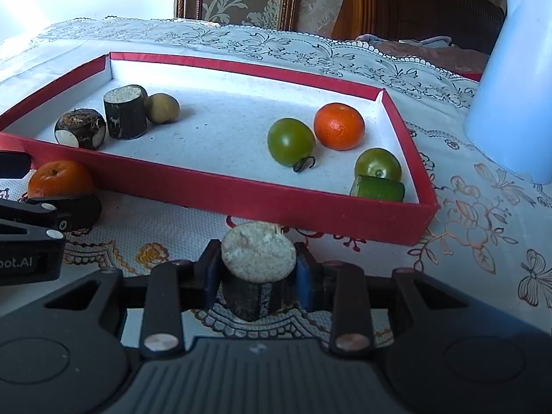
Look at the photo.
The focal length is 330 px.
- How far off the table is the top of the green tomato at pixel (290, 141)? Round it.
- 3 cm
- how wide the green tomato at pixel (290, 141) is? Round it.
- 3 cm
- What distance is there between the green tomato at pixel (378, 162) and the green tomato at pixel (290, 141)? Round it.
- 6 cm
